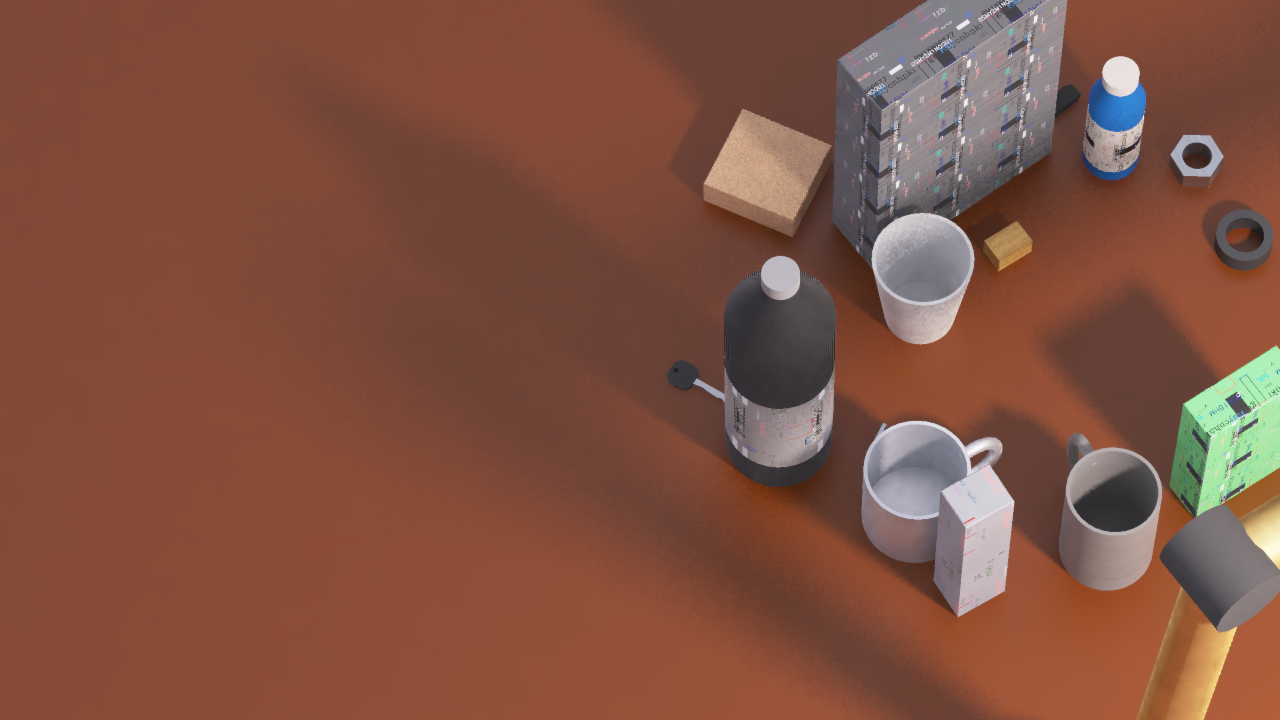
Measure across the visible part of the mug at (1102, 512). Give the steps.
True size ≈ 7.5 cm
Endpoints: (1063, 509), (1158, 517)
Size in the image = √((1158 - 1063)² + (517 - 509)²) = 95 px
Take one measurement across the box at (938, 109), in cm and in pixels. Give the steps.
True size ≈ 23.4 cm
Endpoints: (834, 179), (1064, 26)
Size in the image = √((1064 - 834)² + (179 - 26)²) = 276 px
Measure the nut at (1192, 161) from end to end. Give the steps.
True size ≈ 4.3 cm
Endpoints: (1170, 161), (1222, 161)
Size in the image = 1222 - 1170 = 52 px
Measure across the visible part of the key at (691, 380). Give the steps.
True size ≈ 5.2 cm
Endpoints: (670, 368), (724, 398)
Size in the image = √((724 - 670)² + (398 - 368)²) = 62 px
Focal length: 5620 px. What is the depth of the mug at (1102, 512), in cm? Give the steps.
Depth = focal length · true size / size in the image = 5620 · 7.5 / 95 = 443.7 cm
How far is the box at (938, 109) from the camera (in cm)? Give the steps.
Depth = focal length · true size / size in the image = 5620 · 23.4 / 276 = 476.5 cm
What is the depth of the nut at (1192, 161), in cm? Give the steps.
Depth = focal length · true size / size in the image = 5620 · 4.3 / 52 = 464.7 cm
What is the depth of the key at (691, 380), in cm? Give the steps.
Depth = focal length · true size / size in the image = 5620 · 5.2 / 62 = 471.4 cm
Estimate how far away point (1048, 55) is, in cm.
454.5
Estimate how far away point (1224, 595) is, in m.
3.98
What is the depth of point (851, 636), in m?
4.54
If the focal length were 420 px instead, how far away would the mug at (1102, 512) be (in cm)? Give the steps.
Depth = focal length · true size / size in the image = 420 · 7.5 / 95 = 33.2 cm
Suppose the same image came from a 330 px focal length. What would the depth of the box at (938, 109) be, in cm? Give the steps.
Depth = focal length · true size / size in the image = 330 · 23.4 / 276 = 28.0 cm
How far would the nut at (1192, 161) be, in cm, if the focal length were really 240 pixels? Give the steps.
Depth = focal length · true size / size in the image = 240 · 4.3 / 52 = 19.8 cm
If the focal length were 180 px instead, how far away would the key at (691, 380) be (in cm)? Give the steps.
Depth = focal length · true size / size in the image = 180 · 5.2 / 62 = 15.1 cm
